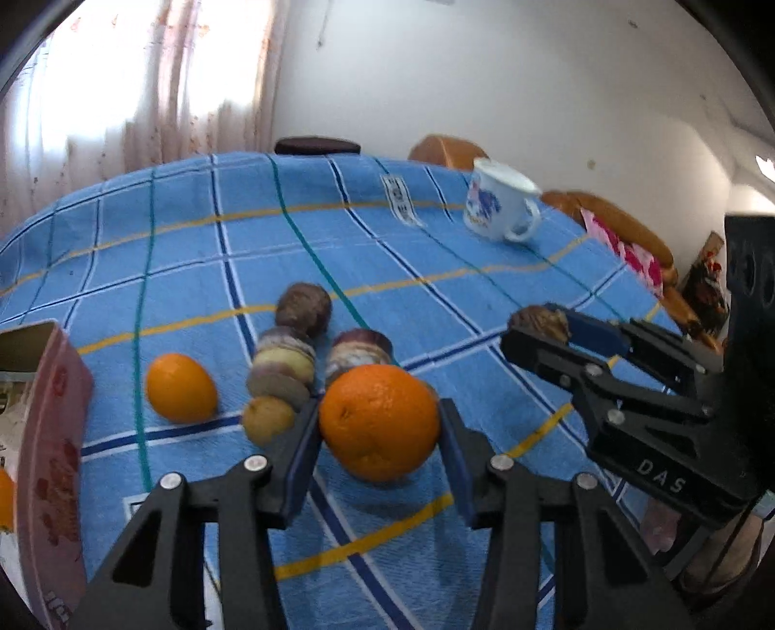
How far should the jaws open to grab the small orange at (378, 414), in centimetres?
About 4.3 centimetres.
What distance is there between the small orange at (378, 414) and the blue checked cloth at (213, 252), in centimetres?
About 22.6 centimetres.
